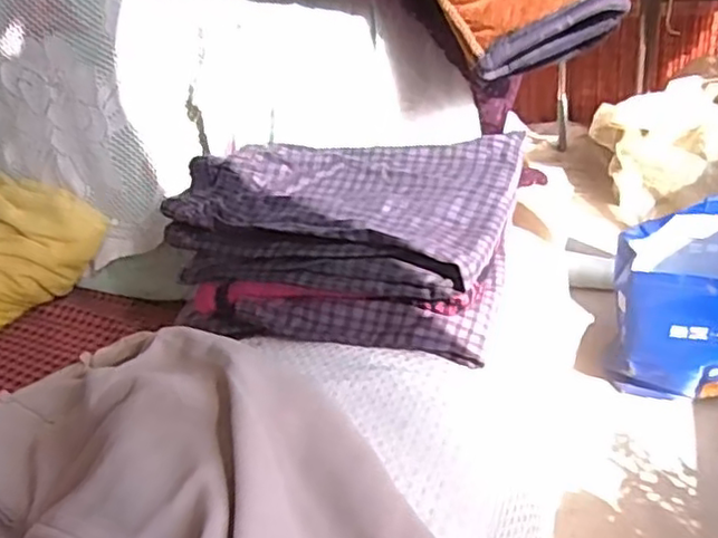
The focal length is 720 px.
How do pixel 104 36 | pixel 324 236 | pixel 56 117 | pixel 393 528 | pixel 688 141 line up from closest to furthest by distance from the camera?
1. pixel 393 528
2. pixel 324 236
3. pixel 104 36
4. pixel 56 117
5. pixel 688 141

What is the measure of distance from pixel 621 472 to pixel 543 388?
0.220 m

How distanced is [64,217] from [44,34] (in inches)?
9.23

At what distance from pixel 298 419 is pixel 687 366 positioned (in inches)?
38.54

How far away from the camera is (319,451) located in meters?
0.486

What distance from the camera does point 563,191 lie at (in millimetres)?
2220

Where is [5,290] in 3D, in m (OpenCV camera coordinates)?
(-0.462, 0.028, 0.953)

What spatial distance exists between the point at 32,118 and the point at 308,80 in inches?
16.58

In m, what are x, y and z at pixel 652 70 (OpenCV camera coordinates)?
(0.994, -0.670, 2.423)

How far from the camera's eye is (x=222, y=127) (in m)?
0.864

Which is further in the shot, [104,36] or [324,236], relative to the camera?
[104,36]

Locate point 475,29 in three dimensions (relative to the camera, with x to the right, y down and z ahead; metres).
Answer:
(0.105, -0.217, 0.651)

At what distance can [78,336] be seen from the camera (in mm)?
948

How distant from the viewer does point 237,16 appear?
0.804 metres

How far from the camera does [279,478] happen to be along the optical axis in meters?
0.461

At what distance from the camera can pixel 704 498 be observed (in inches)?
45.17

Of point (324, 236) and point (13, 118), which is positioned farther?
point (13, 118)

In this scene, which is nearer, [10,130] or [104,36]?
[104,36]

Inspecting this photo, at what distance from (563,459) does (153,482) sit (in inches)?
35.44

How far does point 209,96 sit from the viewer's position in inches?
33.53

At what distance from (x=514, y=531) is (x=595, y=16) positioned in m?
0.438

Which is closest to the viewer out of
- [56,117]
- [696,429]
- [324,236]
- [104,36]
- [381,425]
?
[381,425]

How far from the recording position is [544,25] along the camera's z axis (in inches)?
24.74
